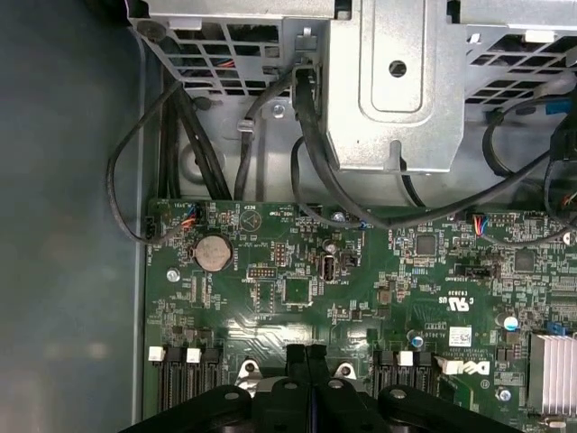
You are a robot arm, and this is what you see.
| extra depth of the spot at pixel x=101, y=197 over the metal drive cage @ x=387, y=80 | 4 centimetres |
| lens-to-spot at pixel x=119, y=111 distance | 17 centimetres |
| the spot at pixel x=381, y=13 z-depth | 12 centimetres |
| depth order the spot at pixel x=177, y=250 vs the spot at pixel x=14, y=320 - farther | the spot at pixel x=177, y=250 |
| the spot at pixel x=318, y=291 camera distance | 21 centimetres |
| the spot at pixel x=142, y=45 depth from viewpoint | 20 centimetres |
